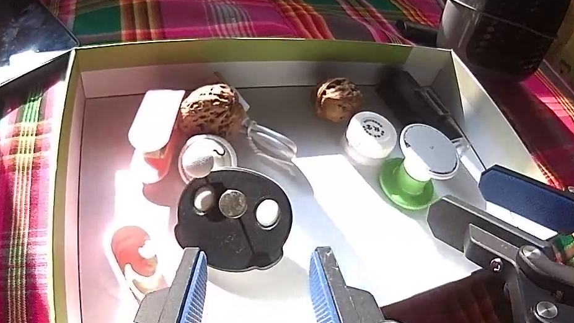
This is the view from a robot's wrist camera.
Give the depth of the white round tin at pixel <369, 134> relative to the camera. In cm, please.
It's about 19.2 cm away.
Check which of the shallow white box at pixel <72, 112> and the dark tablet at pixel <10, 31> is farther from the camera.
The dark tablet, I'd say.
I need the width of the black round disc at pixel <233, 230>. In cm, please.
Roughly 4.5 cm.
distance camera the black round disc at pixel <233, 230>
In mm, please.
147 mm from the camera.
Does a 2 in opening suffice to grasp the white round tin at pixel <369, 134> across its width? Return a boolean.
True
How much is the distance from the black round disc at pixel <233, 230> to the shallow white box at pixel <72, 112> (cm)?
Around 9.1 cm.
